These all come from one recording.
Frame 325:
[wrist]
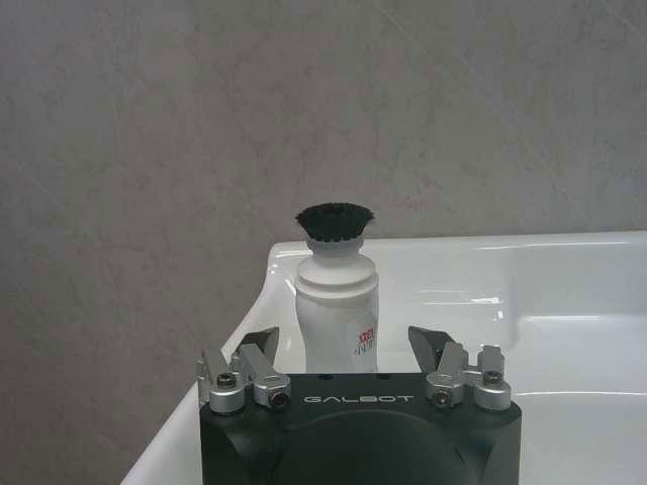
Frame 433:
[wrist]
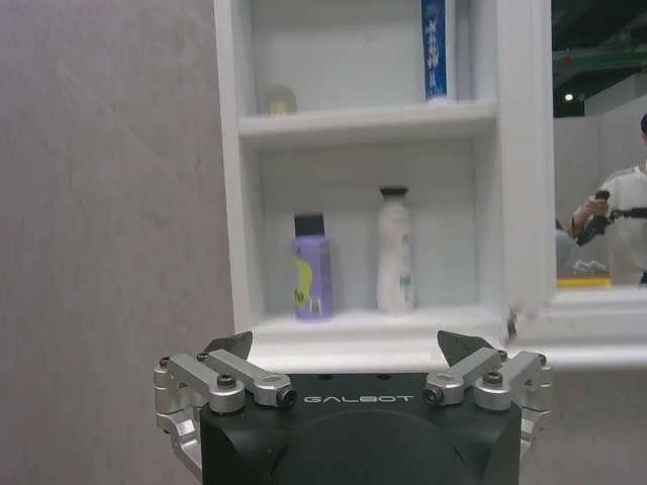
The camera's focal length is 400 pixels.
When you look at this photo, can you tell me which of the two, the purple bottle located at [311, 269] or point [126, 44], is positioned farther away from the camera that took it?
point [126, 44]
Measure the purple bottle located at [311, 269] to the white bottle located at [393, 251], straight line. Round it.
approx. 10 cm
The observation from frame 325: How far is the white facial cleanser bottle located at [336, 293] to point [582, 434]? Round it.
approx. 21 cm
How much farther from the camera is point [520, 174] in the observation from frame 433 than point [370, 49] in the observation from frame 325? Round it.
5 cm
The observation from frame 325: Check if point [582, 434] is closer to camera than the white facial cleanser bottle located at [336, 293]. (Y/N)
N
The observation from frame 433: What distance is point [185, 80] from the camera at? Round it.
approx. 50 cm
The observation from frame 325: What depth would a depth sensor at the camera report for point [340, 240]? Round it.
approx. 17 cm
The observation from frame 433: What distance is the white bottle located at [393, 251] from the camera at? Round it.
approx. 45 cm
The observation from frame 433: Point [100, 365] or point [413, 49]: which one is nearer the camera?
point [413, 49]
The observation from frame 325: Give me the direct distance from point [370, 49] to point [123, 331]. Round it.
approx. 42 cm
